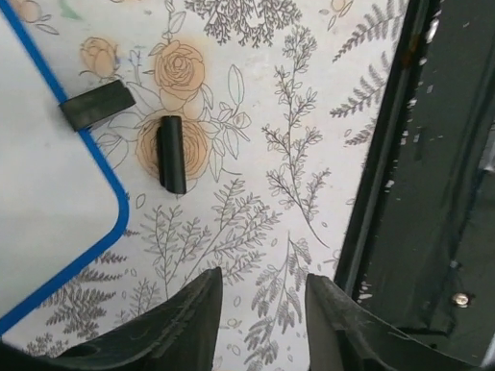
Question: teleop check: sideways distance from claw to the whiteboard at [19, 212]? (Unit: centimeters) No need to be exact. Count right as positive.
Answer: -10

Question: How much does the wrist need to advance for the fingertips to be even with the whiteboard? (Unit: centimeters) No need to be exact.
Answer: 3

